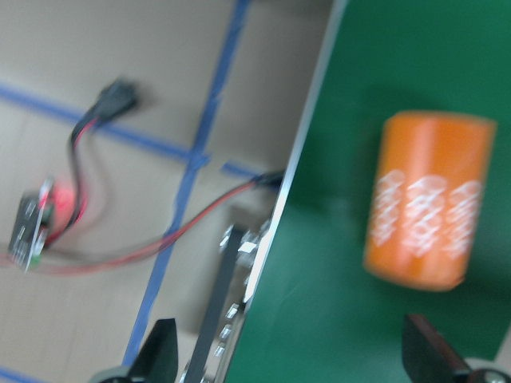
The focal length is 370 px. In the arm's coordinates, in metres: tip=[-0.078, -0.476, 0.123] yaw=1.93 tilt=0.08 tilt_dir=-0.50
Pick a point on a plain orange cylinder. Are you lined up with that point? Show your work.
Plain orange cylinder: at (435, 153)
Spot straight below the gripper: (284, 279)
Offset right in the picture ≈ 0.074 m
Offset up in the picture ≈ 0.073 m
Picture right, in the arm's axes = (cos(yaw), sin(yaw)) = (cos(1.93), sin(1.93)) = (-0.352, 0.936)
Picture up, in the arm's axes = (-sin(yaw), cos(yaw)) = (-0.936, -0.352)
Move = offset right * picture right + offset up * picture up = 0.074 * (-0.352, 0.936) + 0.073 * (-0.936, -0.352) = (-0.094, 0.044) m
New position = tip + move = (-0.078, -0.476) + (-0.094, 0.044) = (-0.172, -0.432) m
Length of the move = sqrt((-0.094)^2 + 0.044^2) = 0.104 m
Lined up (within 0.02 m)? 0.104 >= 0.02, so no
